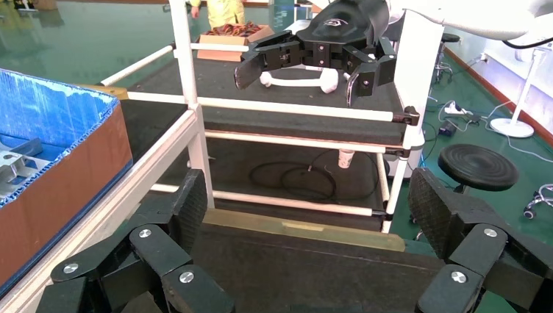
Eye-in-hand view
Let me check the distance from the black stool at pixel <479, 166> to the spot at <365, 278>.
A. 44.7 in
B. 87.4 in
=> A.
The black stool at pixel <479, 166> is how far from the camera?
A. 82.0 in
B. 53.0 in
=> B.
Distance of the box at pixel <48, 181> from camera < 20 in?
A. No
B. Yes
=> B.
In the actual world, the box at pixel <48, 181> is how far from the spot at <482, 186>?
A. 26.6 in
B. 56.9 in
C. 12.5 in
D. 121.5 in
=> B.
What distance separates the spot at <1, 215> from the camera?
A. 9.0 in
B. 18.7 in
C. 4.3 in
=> A.
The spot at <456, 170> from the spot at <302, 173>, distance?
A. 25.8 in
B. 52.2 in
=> A.
